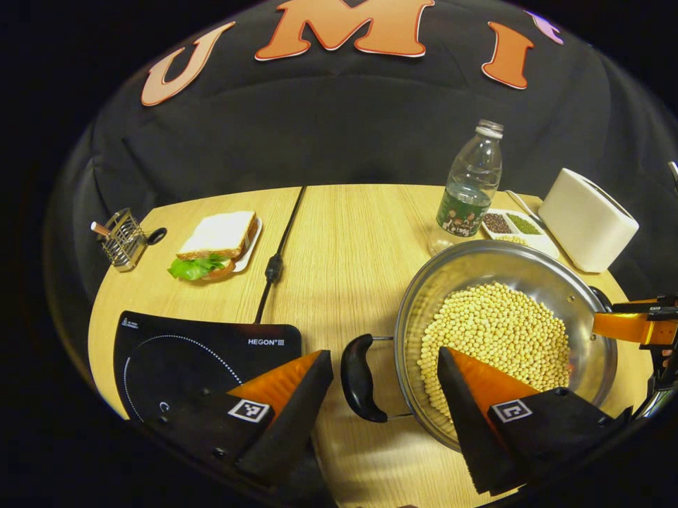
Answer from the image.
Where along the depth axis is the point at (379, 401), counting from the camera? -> 166 mm.
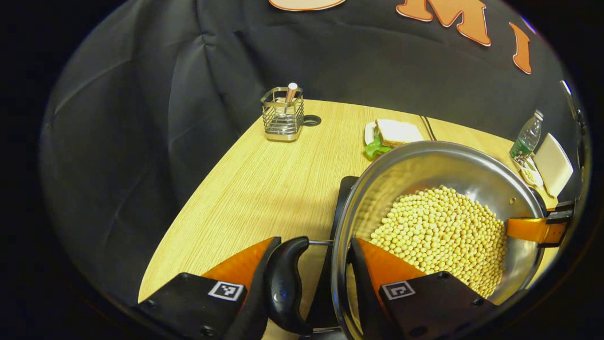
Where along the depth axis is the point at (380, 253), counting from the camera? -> 113 mm.
